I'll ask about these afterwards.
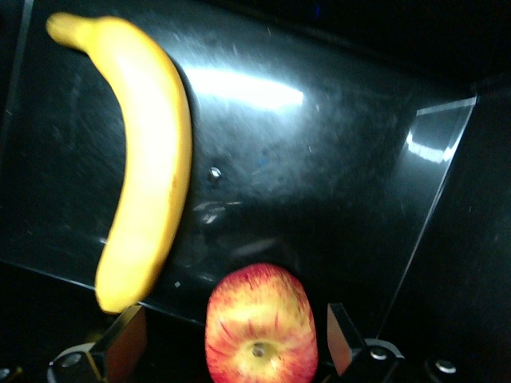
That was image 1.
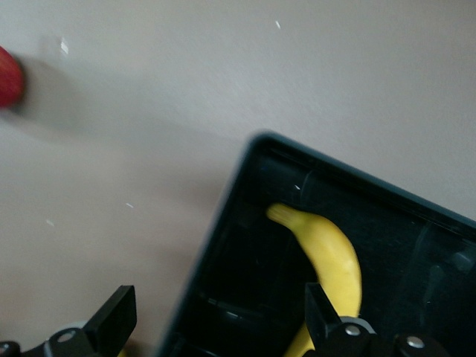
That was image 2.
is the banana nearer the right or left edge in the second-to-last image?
left

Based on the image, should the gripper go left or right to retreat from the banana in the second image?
left

